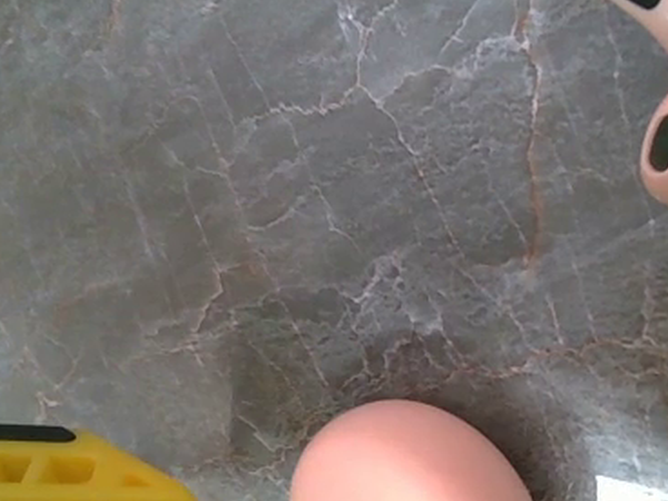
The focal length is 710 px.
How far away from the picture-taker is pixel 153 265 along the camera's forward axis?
0.18 m

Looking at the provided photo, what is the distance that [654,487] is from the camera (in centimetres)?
10.0

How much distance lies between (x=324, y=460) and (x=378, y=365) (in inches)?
0.86

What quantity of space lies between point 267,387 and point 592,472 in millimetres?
75

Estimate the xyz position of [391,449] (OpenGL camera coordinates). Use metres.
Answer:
(0.009, -0.032, -0.111)

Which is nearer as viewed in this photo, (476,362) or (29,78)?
(476,362)

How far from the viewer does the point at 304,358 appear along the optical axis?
14.8 centimetres

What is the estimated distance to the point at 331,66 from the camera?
128mm

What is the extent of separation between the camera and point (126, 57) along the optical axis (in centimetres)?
16.8

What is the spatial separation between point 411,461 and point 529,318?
0.096ft

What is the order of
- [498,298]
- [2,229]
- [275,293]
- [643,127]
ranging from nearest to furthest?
[643,127] < [498,298] < [275,293] < [2,229]

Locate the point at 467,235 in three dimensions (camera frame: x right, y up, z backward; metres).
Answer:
(0.022, 0.002, -0.115)

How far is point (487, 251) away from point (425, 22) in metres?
0.04

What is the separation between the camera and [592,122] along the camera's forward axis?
0.10 meters

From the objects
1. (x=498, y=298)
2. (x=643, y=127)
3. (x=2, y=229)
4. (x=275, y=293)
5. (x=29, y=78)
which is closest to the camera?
(x=643, y=127)

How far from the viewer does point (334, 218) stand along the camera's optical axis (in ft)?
0.44

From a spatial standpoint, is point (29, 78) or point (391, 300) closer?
point (391, 300)

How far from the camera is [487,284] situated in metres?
0.11

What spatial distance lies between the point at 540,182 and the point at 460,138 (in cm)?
1.6

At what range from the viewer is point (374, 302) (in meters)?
0.13

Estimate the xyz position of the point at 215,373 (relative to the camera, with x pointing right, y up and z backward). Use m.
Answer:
(-0.027, -0.029, -0.170)

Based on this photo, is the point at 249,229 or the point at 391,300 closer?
the point at 391,300
